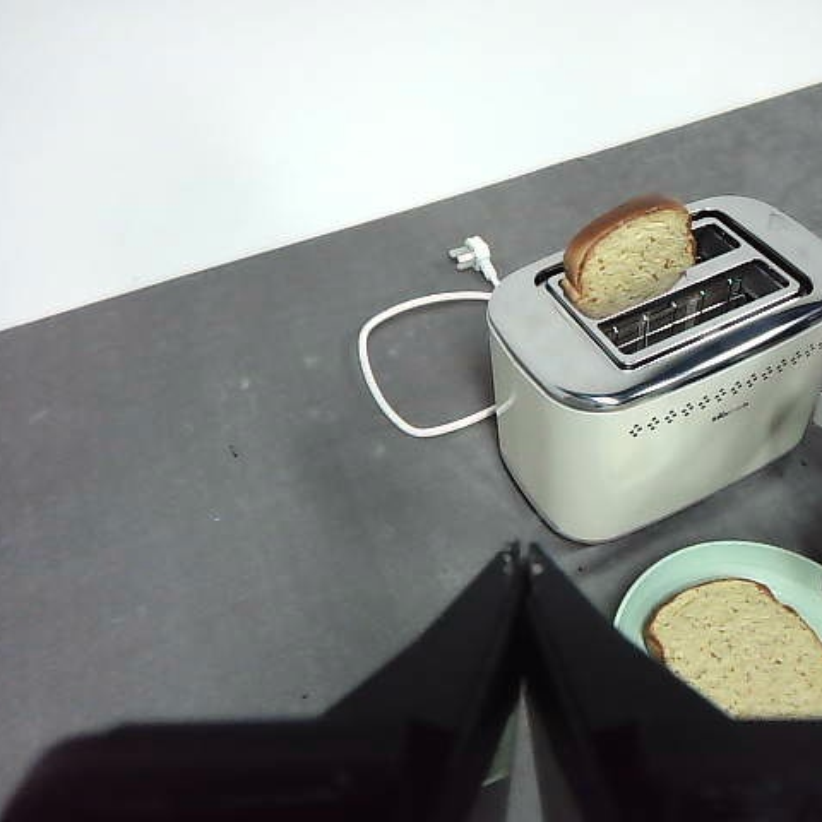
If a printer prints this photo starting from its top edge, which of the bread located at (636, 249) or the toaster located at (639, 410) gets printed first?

the bread

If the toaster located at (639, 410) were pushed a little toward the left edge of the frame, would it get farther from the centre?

no

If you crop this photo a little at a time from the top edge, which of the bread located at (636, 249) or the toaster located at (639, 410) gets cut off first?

the bread

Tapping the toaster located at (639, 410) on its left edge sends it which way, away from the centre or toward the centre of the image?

away from the centre

